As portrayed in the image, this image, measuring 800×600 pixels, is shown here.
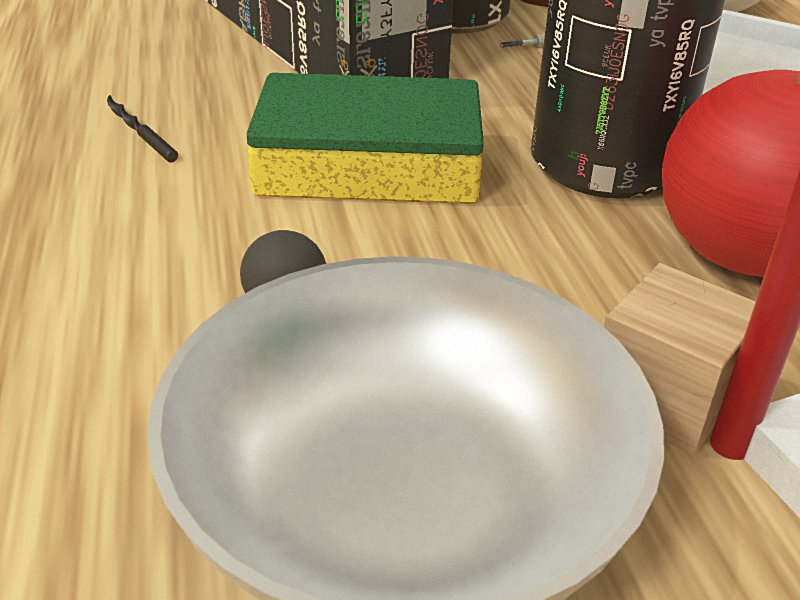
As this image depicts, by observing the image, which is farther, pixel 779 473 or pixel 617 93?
pixel 617 93

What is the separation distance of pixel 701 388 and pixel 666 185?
97mm

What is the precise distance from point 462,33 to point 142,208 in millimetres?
231

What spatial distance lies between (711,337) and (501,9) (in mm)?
311

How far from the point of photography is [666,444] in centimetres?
25.2

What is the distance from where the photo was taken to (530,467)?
0.24 meters

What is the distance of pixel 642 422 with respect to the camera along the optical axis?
0.22 m

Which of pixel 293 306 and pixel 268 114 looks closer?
pixel 293 306

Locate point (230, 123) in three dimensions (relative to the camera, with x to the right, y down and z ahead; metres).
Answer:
(-0.076, -0.079, 0.402)

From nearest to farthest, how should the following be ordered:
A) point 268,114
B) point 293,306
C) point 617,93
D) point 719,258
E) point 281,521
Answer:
point 281,521 < point 293,306 < point 719,258 < point 617,93 < point 268,114

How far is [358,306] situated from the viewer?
0.867 feet

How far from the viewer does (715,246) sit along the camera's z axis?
0.30 metres

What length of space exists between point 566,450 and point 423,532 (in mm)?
44

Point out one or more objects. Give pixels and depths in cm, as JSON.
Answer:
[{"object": "sponge", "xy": [366, 138], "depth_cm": 33.5}]

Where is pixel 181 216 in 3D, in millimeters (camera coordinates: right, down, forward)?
(-83, -32, 340)

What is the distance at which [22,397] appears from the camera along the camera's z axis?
260 mm

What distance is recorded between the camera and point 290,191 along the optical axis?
0.35 m

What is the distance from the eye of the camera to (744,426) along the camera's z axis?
0.24 meters
